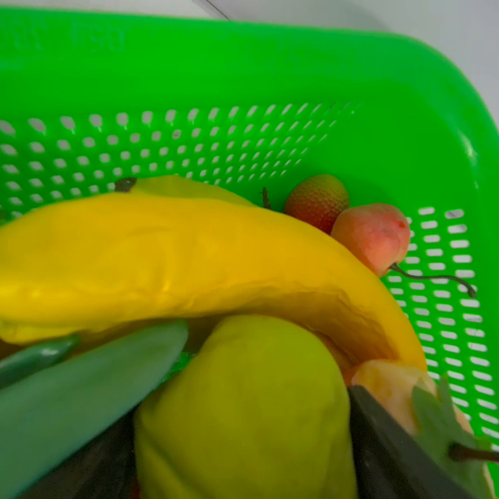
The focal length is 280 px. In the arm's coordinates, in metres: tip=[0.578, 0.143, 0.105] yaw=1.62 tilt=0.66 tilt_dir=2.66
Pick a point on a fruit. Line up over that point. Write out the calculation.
Fruit: pixel (240, 430)
Going straight down, the gripper lands at: (237, 400)
Gap right in the image ≈ -0.010 m
Gap up in the image ≈ 0.006 m (as if seen from straight overhead; perspective puts the point's pixel below the landing spot)
Image right, in the arm's axes = (cos(yaw), sin(yaw)) = (cos(1.62), sin(1.62)) = (-0.049, 0.999)
Image up, in the arm's axes = (-sin(yaw), cos(yaw)) = (-0.999, -0.049)
Move = gap right × image right + gap up × image up = -0.010 × (-0.049, 0.999) + 0.006 × (-0.999, -0.049) = (-0.006, -0.010) m
New position = tip + move = (0.578, 0.143) + (-0.006, -0.010) = (0.572, 0.133) m
Distance to move = √((-0.006)² + (-0.010)²) = 0.012 m
Lined up to begin with (within 0.02 m)? 0.012 < 0.02, so yes
